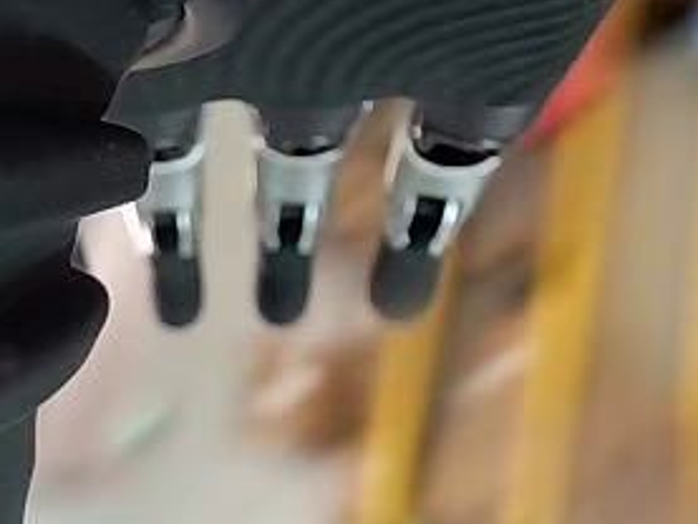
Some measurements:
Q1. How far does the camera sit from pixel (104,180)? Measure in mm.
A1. About 66 millimeters from the camera.

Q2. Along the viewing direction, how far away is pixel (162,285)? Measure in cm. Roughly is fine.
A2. Looks like 18 centimeters.

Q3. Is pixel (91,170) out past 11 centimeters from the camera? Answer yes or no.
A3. no

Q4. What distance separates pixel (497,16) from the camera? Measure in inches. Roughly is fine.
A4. It's about 4 inches away.

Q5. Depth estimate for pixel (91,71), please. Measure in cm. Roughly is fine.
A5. The camera is 6 centimeters from pixel (91,71).

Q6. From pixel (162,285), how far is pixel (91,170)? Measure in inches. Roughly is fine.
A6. Best guess: 5 inches.

